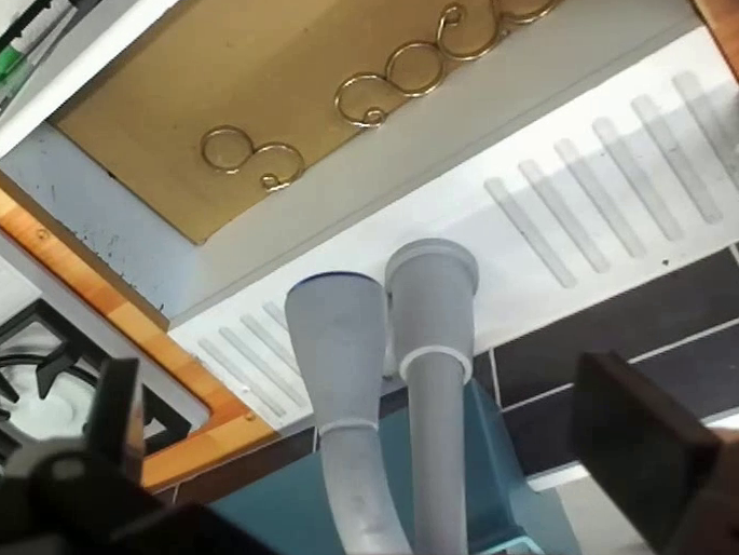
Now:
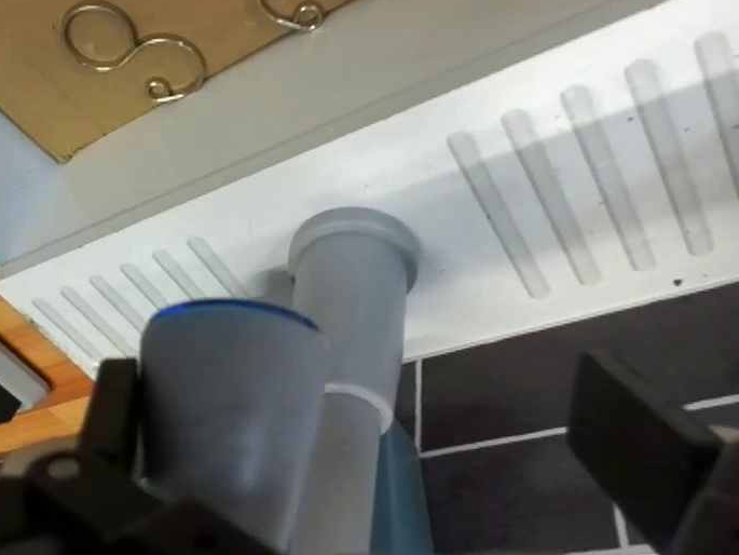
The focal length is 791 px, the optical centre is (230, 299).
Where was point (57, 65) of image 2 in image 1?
[196, 174]
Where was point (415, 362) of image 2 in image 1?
[488, 351]
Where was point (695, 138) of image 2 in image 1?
[648, 162]
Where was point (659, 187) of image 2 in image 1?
[634, 197]
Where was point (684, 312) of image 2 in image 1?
[674, 282]
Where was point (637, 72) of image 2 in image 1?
[599, 126]
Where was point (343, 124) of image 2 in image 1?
[414, 183]
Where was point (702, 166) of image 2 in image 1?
[659, 180]
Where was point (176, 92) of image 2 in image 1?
[282, 182]
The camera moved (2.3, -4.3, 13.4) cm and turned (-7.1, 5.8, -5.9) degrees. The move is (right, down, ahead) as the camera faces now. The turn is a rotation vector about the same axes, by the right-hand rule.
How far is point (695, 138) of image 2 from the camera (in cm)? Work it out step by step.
Match in image 1: (648, 162)
Lens distortion: small
With the camera's turn undone = (648, 162) rotated by (7.1, -5.8, 5.9) degrees = (576, 107)
Parallax in x = 576 - 695 = -119 px
Pixels from centre = 576 - 230 = 346 px
Depth = (focal length * move right - pixels from centre * move ahead) / parallax = (791 * 2.3 - 346 * 13.4) / (-119) = (1819.3 - 4636.4) / (-119) = -2817.1 / (-119) = 23.7 cm
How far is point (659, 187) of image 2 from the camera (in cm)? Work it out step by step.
Match in image 1: (634, 197)
Lens distortion: small
With the camera's turn undone = (634, 197) rotated by (7.1, -5.8, 5.9) degrees = (558, 140)
Parallax in x = 558 - 659 = -101 px
Pixels from centre = 558 - 230 = 328 px
Depth = (focal length * move right - pixels from centre * move ahead) / parallax = (791 * 2.3 - 328 * 13.4) / (-101) = (1819.3 - 4395.2) / (-101) = -2575.9 / (-101) = 25.5 cm
